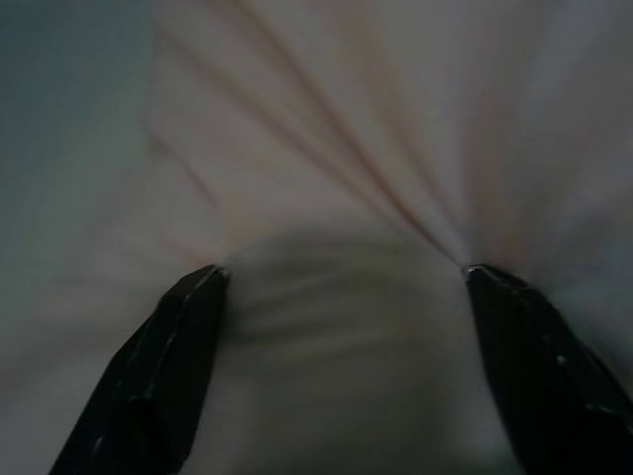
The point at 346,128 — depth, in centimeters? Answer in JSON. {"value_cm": 10}
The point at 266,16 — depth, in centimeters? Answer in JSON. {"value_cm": 10}
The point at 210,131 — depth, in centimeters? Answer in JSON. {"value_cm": 12}
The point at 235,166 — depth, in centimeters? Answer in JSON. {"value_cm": 12}
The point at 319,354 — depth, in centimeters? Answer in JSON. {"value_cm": 10}
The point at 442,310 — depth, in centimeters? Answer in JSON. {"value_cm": 9}
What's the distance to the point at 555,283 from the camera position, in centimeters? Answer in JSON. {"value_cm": 9}
